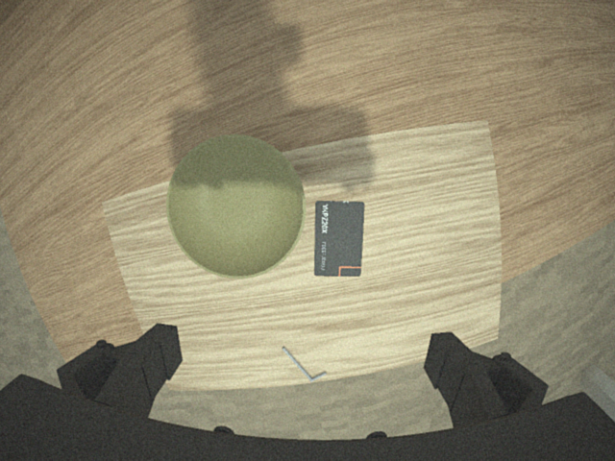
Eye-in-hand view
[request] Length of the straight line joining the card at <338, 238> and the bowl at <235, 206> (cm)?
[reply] 12 cm
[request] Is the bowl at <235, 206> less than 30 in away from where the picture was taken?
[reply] yes
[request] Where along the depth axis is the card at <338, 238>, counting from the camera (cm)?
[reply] 33 cm
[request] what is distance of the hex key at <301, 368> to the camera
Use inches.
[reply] 14 in
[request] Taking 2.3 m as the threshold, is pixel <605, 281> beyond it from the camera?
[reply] no
